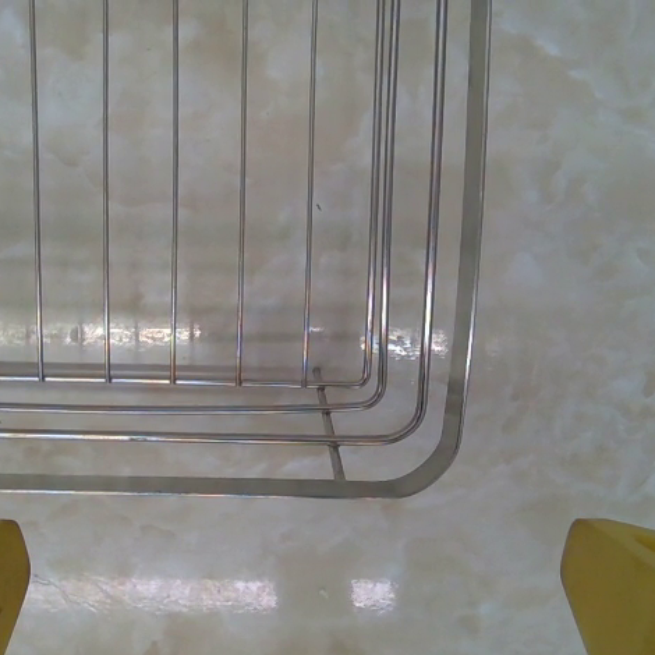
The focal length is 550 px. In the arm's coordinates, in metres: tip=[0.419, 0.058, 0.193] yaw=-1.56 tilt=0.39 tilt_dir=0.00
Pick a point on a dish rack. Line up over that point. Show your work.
Dish rack: pixel (186, 365)
Spot straight below the gripper: (291, 388)
Gap right in the picture ≈ -0.052 m
Gap up in the picture ≈ 0.012 m
Picture right, in the arm's axes = (cos(yaw), sin(yaw)) = (cos(-1.56), sin(-1.56)) = (0.011, -1.000)
Picture up, in the arm's axes = (-sin(yaw), cos(yaw)) = (1.000, 0.011)
Move = gap right × picture right + gap up × picture up = -0.052 × (0.011, -1.000) + 0.012 × (1.000, 0.011) = (0.011, 0.052) m
Goal = tip + move = (0.419, 0.058) + (0.011, 0.052) = (0.430, 0.110) m
Length of the move = √(0.011² + 0.052²) = 0.053 m
Lined up before moving (within 0.02 m)? 0.053 ≥ 0.02, so no
